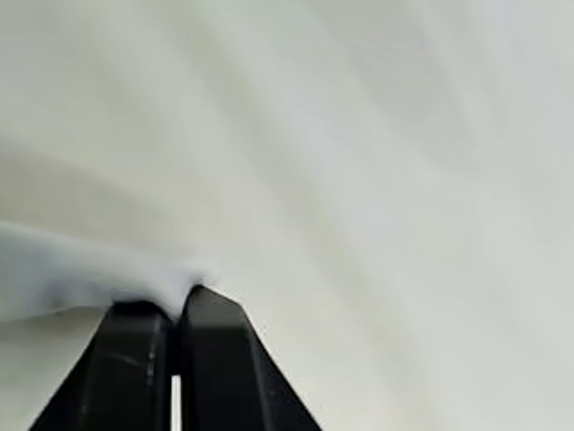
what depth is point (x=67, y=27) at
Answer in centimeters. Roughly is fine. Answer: 11 centimeters.
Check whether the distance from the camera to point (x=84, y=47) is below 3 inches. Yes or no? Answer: No.
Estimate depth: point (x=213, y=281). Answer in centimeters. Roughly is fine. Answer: 12 centimeters.
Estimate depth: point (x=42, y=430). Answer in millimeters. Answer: 57 millimeters.
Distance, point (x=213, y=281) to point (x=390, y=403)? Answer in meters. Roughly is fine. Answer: 0.07 meters.
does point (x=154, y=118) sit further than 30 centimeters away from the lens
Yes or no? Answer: No.
